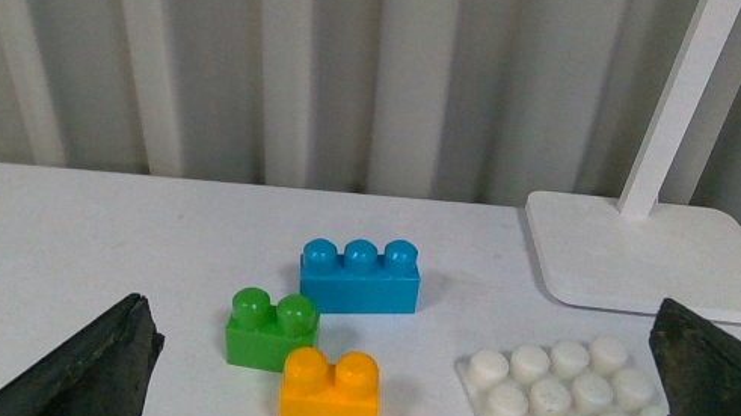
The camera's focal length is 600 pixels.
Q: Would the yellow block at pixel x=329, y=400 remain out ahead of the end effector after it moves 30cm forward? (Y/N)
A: N
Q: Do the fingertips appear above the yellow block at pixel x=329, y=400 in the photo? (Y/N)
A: Y
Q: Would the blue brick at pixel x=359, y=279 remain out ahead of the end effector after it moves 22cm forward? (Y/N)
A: Y
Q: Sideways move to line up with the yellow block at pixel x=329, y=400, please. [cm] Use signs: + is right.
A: -1.6
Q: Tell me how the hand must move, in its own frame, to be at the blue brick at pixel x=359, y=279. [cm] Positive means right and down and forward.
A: [0.6, 22.7, 31.0]
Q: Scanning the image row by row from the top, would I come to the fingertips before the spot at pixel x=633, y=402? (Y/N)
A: Y
